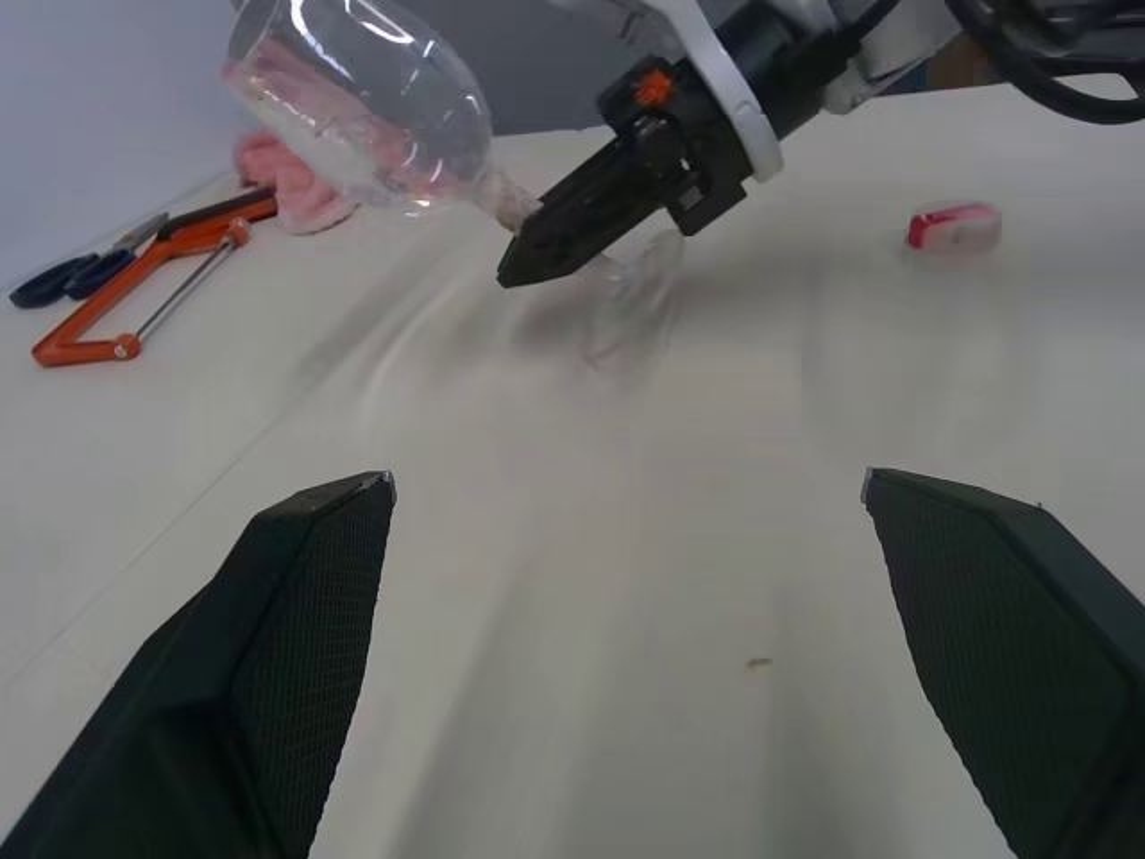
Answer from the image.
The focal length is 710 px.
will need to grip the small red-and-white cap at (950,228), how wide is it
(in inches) 0.9 inches
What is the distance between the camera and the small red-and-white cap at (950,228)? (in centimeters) 32.6 centimeters
